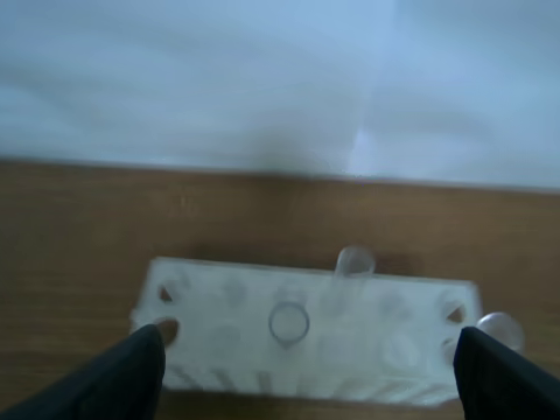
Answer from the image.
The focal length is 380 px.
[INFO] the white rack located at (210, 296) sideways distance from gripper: 5.4cm left
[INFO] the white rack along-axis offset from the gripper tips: 8.6cm
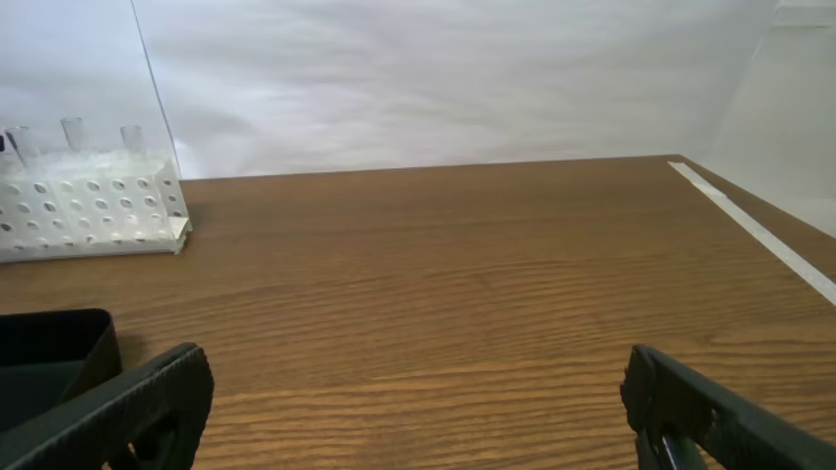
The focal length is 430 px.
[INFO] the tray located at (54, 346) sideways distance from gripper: 27.2cm left
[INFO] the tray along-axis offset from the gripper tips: 12.7cm
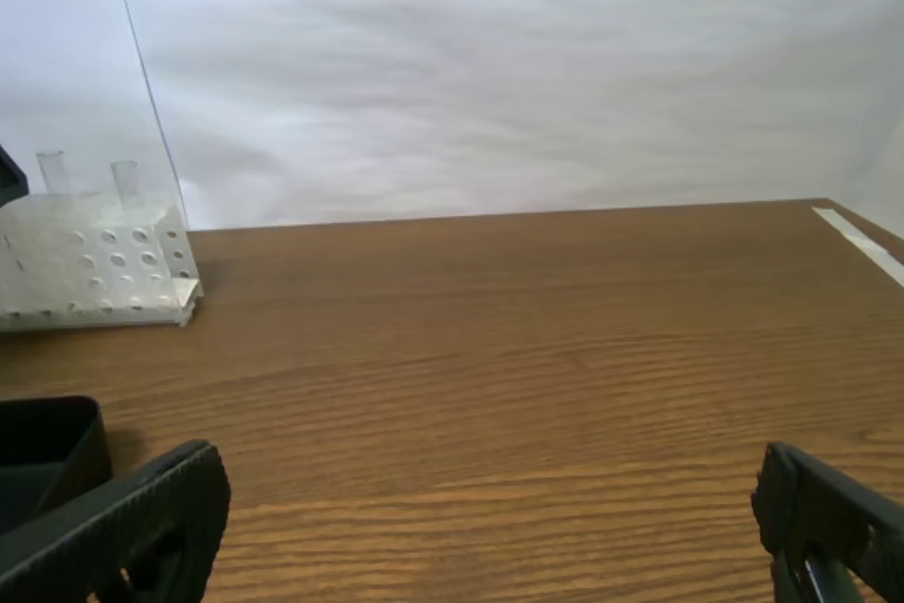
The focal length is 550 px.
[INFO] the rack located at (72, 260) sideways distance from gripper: 32.8cm left
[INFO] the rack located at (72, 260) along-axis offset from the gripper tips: 26.5cm
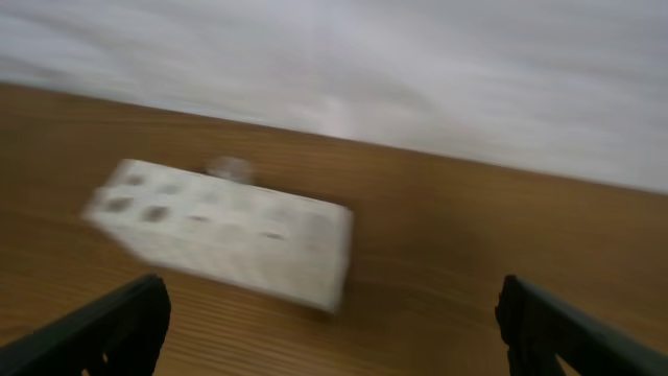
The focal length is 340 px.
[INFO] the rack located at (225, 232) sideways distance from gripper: 8.4cm left
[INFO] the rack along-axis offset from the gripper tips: 11.1cm
